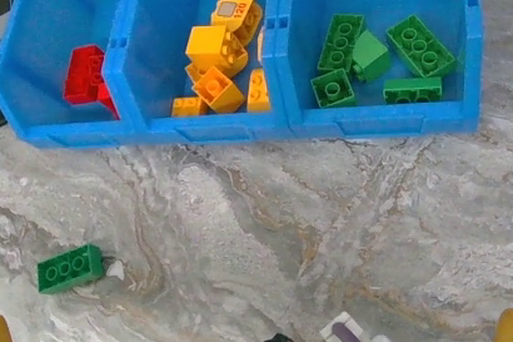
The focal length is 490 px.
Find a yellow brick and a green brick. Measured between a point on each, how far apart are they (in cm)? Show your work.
Yellow brick: pixel (215, 88), depth ≈ 49.2 cm
Green brick: pixel (76, 268), depth ≈ 48.4 cm
Difference across the image ≈ 22.6 cm
Depth difference = 49.2 − 48.4 = 0.8 cm
Distance = √(difference across the image² + depth difference²) = √(22.6² + 0.8²) = 22.6 cm
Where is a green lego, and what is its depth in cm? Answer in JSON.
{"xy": [421, 50], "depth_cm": 45.6}
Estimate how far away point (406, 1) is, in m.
0.49
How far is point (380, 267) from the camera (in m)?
0.41
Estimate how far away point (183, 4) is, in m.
0.55
